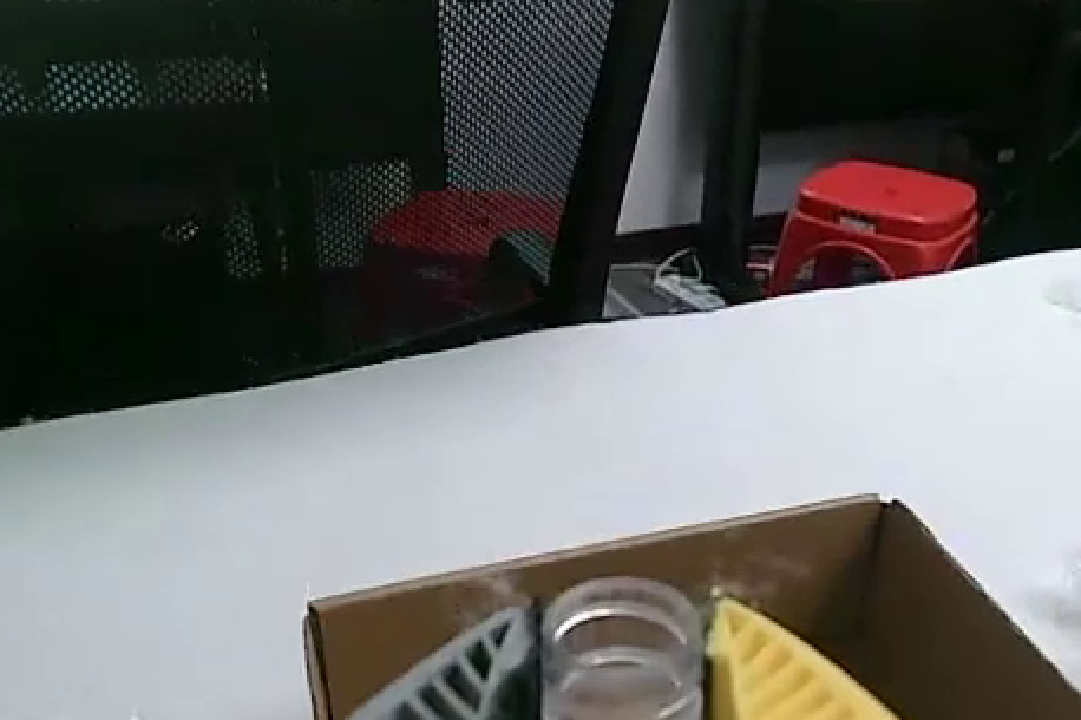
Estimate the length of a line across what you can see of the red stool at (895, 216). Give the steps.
True size ≈ 34.8 cm
Opposite edges: (781, 232), (975, 206)
Apparent size = √((975 − 781)² + (232 − 206)²) = 196 px
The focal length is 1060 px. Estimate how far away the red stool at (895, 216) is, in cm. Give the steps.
Distance from the camera = focal length × true size ÷ apparent size = 1060 × 34.8 ÷ 196 = 188.2 cm
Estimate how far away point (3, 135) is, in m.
0.472
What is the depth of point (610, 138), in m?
0.619
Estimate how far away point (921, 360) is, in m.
0.512
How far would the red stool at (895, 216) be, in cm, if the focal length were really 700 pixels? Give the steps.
Distance from the camera = focal length × true size ÷ apparent size = 700 × 34.8 ÷ 196 = 124.3 cm
